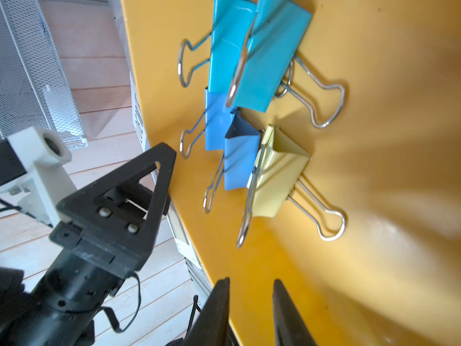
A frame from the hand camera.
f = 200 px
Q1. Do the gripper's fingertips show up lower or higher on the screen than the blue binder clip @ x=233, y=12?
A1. Lower.

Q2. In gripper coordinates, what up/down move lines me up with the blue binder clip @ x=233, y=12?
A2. Up 0.115 metres.

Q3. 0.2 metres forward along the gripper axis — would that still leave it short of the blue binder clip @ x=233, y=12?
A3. No.

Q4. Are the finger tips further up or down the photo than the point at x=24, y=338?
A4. Up.

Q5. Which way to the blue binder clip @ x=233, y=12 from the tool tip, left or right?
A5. Left.

